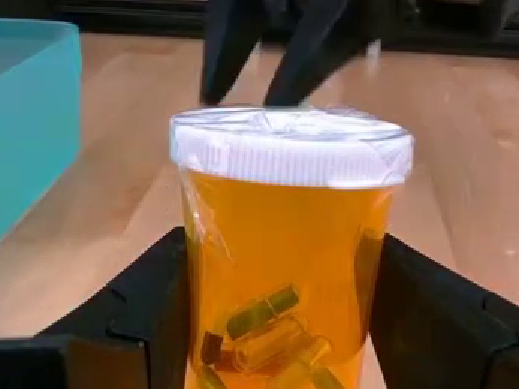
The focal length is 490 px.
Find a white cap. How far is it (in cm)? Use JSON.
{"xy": [295, 145], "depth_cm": 7.7}
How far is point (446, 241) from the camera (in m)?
0.214
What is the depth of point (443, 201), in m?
0.243
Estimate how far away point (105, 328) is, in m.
0.064
